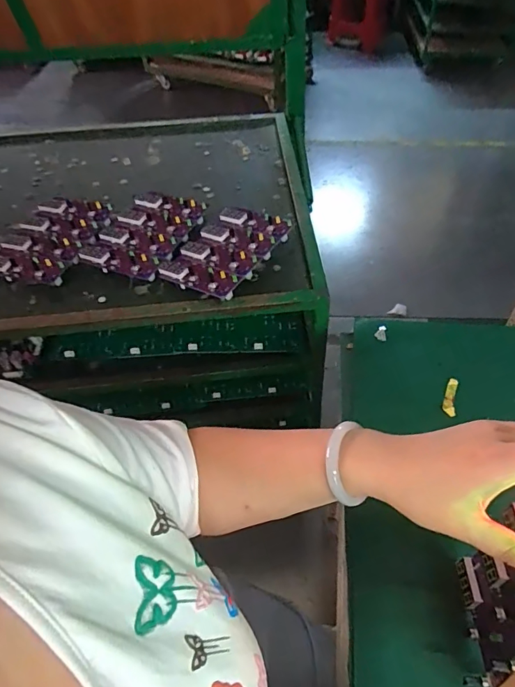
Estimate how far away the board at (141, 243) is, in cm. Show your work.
Edge pixels: (79, 259), (205, 208)
True size ~ 20.6 cm
Size in the image = sqrt((205 - 79)**2 + (259 - 208)**2) = 136 px
Focal length ~ 450 px
Distance = focal length * true size / size in the image = 450 * 20.6 / 136 = 68.2 cm
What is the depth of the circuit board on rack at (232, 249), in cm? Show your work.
Edge pixels: (159, 276), (289, 225)
True size ~ 20.2 cm
Size in the image = sqrt((289 - 159)**2 + (276 - 225)**2) = 140 px
Distance = focal length * true size / size in the image = 450 * 20.2 / 140 = 64.9 cm
